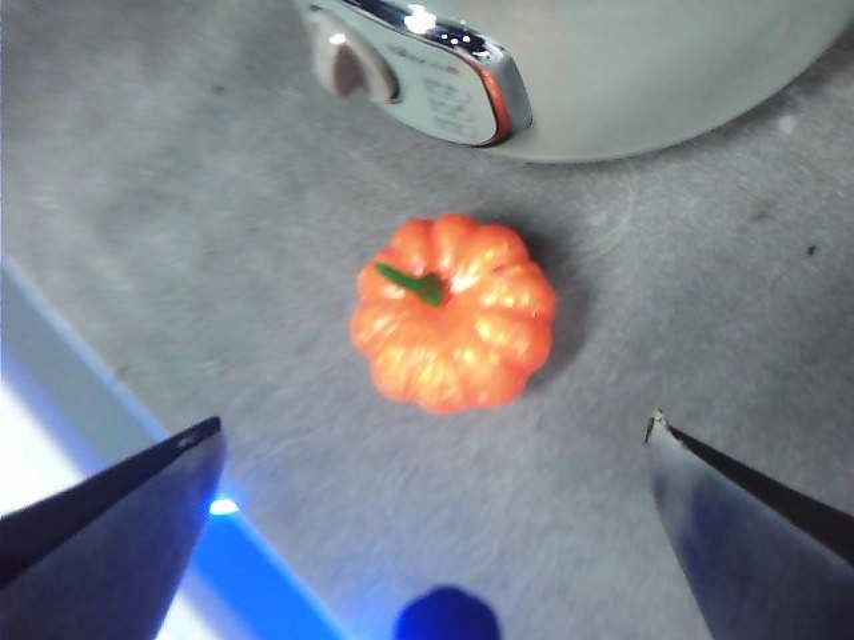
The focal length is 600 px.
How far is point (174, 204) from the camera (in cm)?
32.1
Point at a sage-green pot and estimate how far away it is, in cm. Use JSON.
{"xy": [667, 68], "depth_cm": 18.7}
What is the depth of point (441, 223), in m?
0.243
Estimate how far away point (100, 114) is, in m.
0.340
